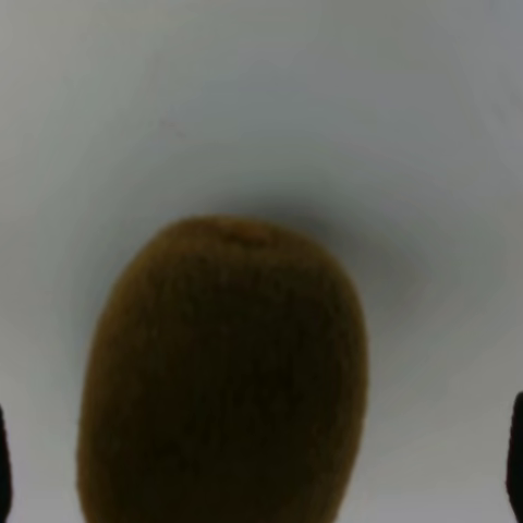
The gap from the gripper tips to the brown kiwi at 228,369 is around 13 mm.
